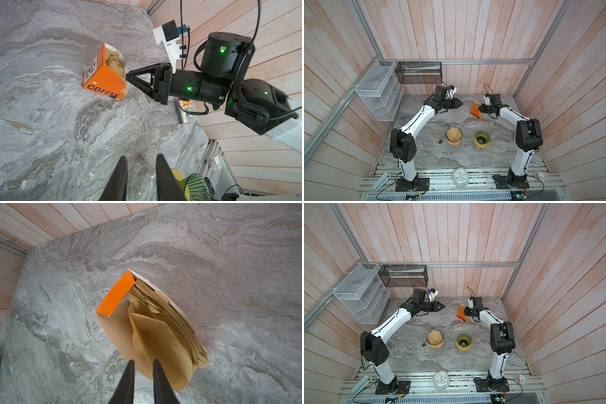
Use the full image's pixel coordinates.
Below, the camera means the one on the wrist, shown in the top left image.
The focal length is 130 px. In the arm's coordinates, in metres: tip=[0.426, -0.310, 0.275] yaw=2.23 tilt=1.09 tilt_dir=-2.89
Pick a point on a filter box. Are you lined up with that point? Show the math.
Filter box: pixel (104, 79)
Spot straight below the gripper: (63, 162)
Offset right in the image: about 0.033 m
Offset up in the image: about 0.160 m
Image right, in the arm's axes = (cos(yaw), sin(yaw)) = (cos(2.23), sin(2.23)) = (-0.612, 0.790)
Image up, in the arm's axes = (-sin(yaw), cos(yaw)) = (-0.790, -0.612)
Move = offset right * image right + offset up * image up = 0.033 * (-0.612, 0.790) + 0.160 * (-0.790, -0.612) = (-0.147, -0.072) m
Target = tip + move = (0.426, -0.310) + (-0.147, -0.072) = (0.279, -0.382) m
Distance to move = sqrt((-0.147)^2 + (-0.072)^2) = 0.164 m
Lined up (within 0.02 m)? 0.164 >= 0.02, so no
